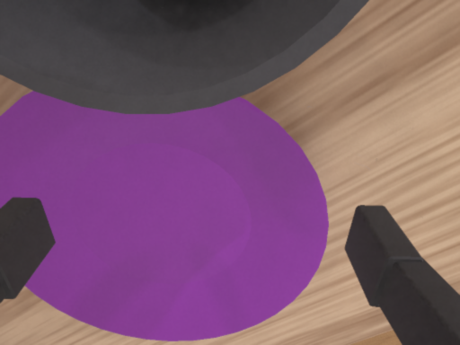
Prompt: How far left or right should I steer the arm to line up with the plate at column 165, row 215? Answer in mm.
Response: Left by 28 millimetres

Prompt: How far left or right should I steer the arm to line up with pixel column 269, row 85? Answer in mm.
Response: Right by 29 millimetres

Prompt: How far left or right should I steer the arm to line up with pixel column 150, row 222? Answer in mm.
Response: Left by 38 millimetres

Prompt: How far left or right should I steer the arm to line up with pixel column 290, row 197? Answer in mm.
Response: Right by 42 millimetres

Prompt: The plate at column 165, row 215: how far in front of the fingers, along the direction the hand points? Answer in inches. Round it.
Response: Approx. 2 inches

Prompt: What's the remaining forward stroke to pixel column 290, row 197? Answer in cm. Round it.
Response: Approx. 5 centimetres

